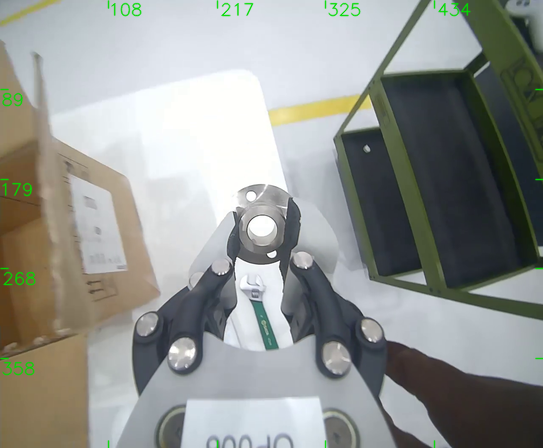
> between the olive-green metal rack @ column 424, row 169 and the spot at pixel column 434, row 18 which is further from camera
I'd go with the spot at pixel column 434, row 18.
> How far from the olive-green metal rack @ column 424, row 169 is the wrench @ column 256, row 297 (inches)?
They're about 24.9 inches apart.
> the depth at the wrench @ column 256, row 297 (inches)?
Estimated at 13.6 inches.
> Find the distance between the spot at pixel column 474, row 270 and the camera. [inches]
Its depth is about 21.3 inches.
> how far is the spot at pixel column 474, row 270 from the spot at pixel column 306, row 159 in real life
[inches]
Estimated: 31.2 inches.
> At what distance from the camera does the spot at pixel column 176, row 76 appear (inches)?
44.4 inches, roughly.
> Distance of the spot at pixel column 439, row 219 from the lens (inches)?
The camera is 22.6 inches from the spot at pixel column 439, row 219.
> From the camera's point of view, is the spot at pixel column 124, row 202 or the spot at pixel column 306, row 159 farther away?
The spot at pixel column 306, row 159 lies farther out.
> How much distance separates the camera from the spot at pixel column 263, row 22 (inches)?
About 47.5 inches.
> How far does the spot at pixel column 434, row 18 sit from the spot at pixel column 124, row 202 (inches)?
Around 90.0 inches, point to point.
